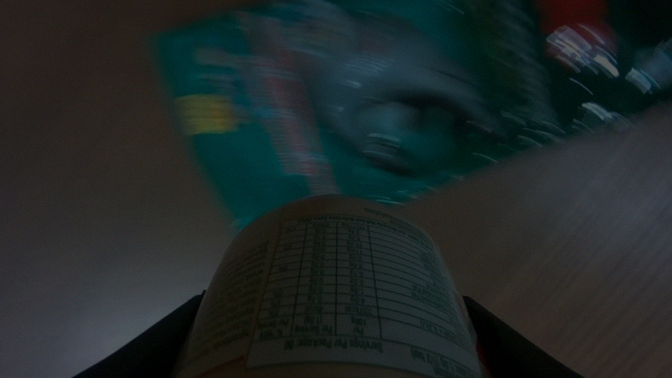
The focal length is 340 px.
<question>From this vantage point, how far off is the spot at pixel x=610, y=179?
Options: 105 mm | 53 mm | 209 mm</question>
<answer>209 mm</answer>
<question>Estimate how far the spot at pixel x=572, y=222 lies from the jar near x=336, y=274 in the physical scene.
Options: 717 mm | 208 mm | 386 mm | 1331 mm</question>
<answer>208 mm</answer>
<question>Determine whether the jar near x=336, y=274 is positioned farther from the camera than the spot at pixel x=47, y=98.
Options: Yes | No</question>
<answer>No</answer>
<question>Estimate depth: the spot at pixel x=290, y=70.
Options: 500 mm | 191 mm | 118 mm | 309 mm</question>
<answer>191 mm</answer>
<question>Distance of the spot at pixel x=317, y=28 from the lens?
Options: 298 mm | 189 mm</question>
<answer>189 mm</answer>
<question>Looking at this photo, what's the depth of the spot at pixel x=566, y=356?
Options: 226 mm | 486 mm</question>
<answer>226 mm</answer>
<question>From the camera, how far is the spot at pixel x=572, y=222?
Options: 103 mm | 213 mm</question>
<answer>213 mm</answer>
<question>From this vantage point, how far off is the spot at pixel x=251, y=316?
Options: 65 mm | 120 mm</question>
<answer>65 mm</answer>
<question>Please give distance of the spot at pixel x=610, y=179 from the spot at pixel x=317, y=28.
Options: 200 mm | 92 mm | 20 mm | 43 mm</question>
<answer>200 mm</answer>
